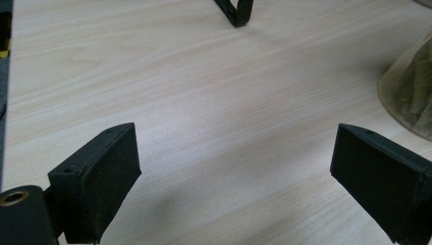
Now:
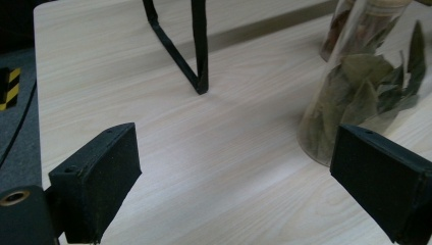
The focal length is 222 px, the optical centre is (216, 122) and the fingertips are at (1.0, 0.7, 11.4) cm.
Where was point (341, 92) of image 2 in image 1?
out of view
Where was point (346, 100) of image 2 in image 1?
out of view
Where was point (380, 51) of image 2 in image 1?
out of view
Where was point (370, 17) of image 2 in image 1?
out of view
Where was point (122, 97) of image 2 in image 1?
[129, 22]
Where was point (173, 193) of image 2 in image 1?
[196, 157]
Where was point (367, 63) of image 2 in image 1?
out of view
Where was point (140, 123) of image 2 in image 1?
[151, 56]
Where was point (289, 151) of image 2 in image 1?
[369, 113]
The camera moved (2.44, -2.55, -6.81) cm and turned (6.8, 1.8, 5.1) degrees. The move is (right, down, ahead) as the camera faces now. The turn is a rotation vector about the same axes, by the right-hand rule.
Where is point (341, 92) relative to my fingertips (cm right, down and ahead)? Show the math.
Match in image 1: out of view, so can't triangulate
Depth by eye ≈ 15.9 cm
Right of the camera ≈ 9.1 cm
Down from the camera ≈ -2.2 cm
Offset = (right, down, depth) − fingertips = (9.1, -2.2, 15.9) − (1.0, 0.7, 11.4) = (8.1, -2.9, 4.5) cm
If I closed now, would that point be between the fingertips? no
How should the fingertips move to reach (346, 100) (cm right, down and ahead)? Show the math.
Match in image 1: out of view, so can't triangulate
Depth by eye ≈ 15.9 cm
Right of the camera ≈ 9.5 cm
Down from the camera ≈ -1.6 cm
Offset = (right, down, depth) − fingertips = (9.5, -1.6, 15.9) − (1.0, 0.7, 11.4) = (8.5, -2.3, 4.5) cm
If I closed now, would that point be between the fingertips? no
